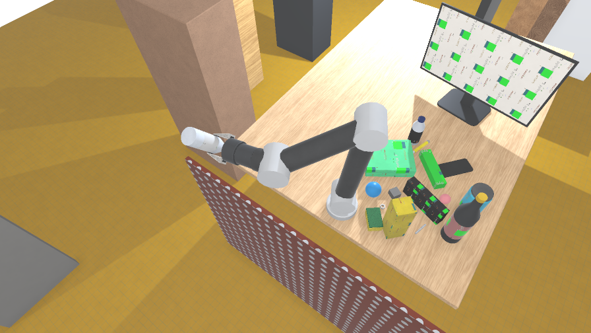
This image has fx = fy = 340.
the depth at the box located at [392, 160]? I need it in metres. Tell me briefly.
I'd say 1.47 m.

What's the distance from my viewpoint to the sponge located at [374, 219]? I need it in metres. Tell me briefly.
Roughly 1.34 m from the viewpoint.

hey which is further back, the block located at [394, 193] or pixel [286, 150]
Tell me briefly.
The farther one is the block located at [394, 193].

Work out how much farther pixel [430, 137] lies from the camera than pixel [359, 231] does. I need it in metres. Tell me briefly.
Roughly 0.26 m.

